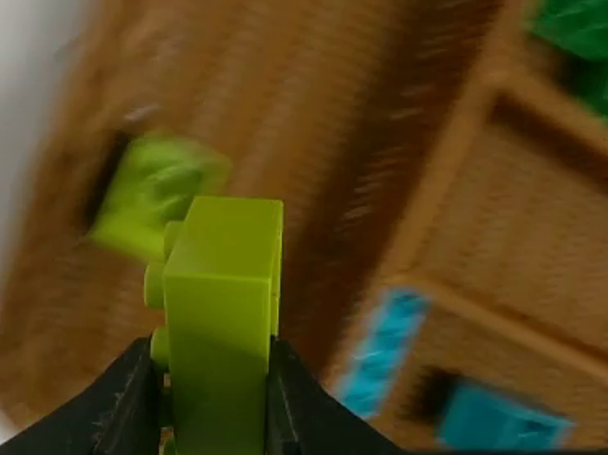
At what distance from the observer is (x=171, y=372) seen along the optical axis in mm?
122

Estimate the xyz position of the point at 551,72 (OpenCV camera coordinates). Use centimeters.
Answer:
(11.2, -7.0, 30.8)

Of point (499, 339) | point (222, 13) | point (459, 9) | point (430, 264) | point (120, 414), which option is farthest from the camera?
point (499, 339)

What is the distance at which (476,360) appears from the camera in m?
0.33

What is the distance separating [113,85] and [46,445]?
0.428 feet

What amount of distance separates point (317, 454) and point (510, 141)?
256 mm

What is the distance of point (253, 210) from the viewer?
0.445ft

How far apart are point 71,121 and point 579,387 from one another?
0.30m

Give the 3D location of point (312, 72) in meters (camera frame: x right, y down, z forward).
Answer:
(0.003, -0.061, 0.262)

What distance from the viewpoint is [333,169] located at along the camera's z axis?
0.901ft

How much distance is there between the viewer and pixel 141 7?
0.608 ft

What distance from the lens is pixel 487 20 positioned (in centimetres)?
24.9

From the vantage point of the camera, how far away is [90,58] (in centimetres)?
19.1

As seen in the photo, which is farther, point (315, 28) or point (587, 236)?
point (587, 236)

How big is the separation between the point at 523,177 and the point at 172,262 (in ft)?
0.79

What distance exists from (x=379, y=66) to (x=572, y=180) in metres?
0.12

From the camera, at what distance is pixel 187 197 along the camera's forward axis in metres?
0.23

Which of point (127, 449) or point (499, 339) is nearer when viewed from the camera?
point (127, 449)

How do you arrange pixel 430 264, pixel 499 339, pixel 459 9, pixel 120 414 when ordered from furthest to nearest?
1. pixel 499 339
2. pixel 430 264
3. pixel 459 9
4. pixel 120 414

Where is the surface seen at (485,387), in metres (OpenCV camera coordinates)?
(0.089, 0.079, 0.320)

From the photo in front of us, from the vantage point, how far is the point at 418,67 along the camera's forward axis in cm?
27.3

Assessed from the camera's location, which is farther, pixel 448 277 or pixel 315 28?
pixel 448 277

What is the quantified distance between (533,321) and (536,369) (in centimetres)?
2.9
